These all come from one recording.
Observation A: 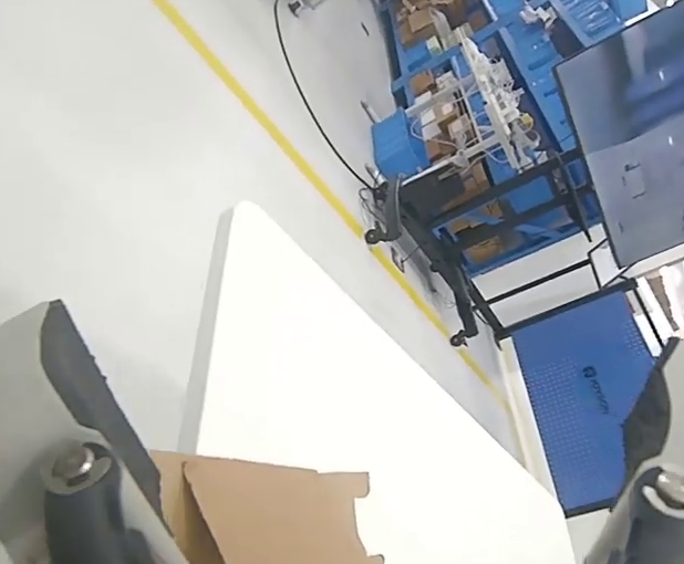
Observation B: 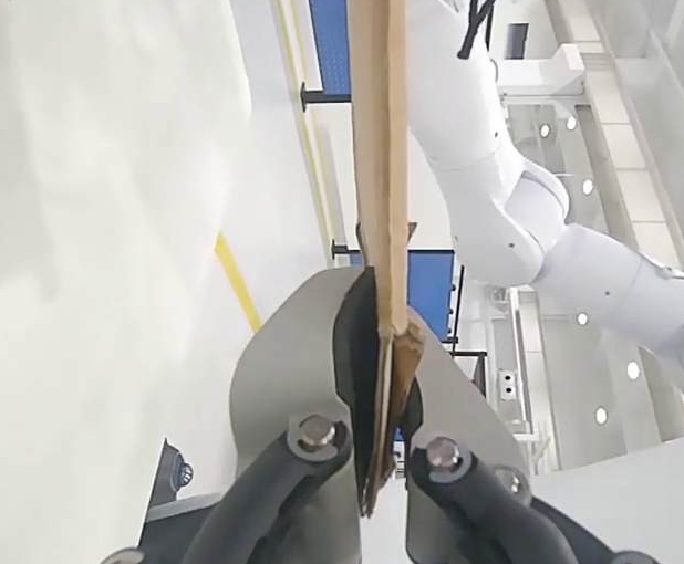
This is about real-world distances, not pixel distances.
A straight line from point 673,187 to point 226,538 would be 21.4 ft long.
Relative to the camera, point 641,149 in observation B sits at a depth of 19.3 ft.
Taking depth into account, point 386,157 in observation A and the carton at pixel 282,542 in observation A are 10.2 ft apart.
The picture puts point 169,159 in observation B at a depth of 1.4 ft.
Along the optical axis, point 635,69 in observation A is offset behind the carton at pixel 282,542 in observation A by 6.2 ft.
